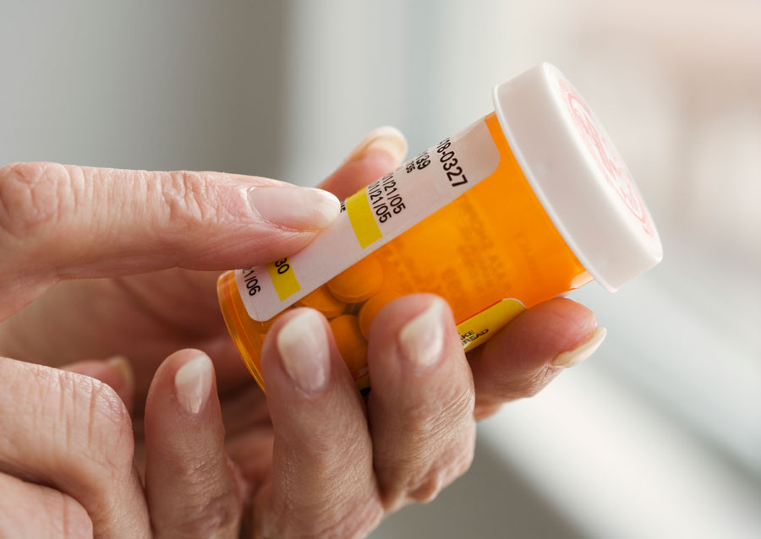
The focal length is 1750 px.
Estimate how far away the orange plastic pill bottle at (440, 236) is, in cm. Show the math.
Edges: (248, 372), (616, 152)
Real size: about 7.0 cm
Apparent size = sqrt((616 - 248)^2 + (372 - 152)^2) = 429 px
Distance = focal length * real size / apparent size = 1750 * 7.0 / 429 = 28.6 cm
